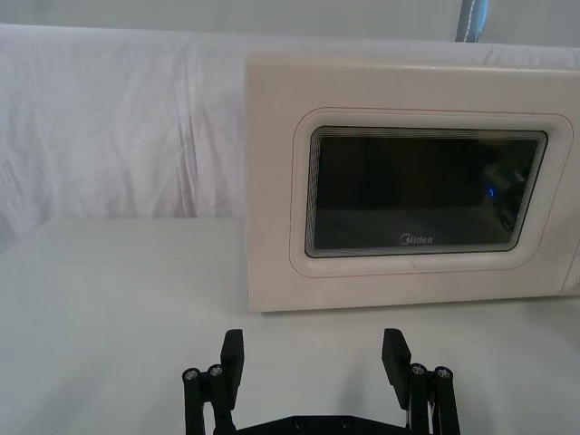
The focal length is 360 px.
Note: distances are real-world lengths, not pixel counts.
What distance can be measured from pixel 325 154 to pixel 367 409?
210 millimetres

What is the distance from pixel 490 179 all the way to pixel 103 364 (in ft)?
1.31

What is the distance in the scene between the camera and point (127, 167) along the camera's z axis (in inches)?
25.29

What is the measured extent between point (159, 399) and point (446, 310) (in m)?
0.30

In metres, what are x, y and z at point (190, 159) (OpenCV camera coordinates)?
(-0.185, -0.107, 0.653)

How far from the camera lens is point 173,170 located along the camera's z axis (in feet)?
2.15

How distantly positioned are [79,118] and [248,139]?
46.3 cm

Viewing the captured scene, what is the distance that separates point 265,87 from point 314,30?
64.0 centimetres

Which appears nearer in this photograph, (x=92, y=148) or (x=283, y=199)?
(x=283, y=199)

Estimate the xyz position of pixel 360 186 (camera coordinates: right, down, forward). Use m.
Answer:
(0.062, -0.029, 0.328)

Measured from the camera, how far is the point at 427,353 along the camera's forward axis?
0.34m

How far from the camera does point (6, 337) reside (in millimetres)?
348

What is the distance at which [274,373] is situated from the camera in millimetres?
314

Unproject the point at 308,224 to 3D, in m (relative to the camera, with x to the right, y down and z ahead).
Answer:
(0.015, 0.005, 0.334)

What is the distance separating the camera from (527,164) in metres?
0.34

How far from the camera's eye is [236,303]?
40.6 cm

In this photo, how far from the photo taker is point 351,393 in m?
0.30

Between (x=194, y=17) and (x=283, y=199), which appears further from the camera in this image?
(x=194, y=17)

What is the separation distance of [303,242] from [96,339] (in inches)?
8.84

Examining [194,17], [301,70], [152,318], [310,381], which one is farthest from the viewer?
[194,17]

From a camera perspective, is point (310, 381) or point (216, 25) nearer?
point (310, 381)

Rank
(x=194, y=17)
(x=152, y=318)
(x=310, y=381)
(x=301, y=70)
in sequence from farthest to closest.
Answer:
1. (x=194, y=17)
2. (x=152, y=318)
3. (x=310, y=381)
4. (x=301, y=70)

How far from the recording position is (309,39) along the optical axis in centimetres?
61.6
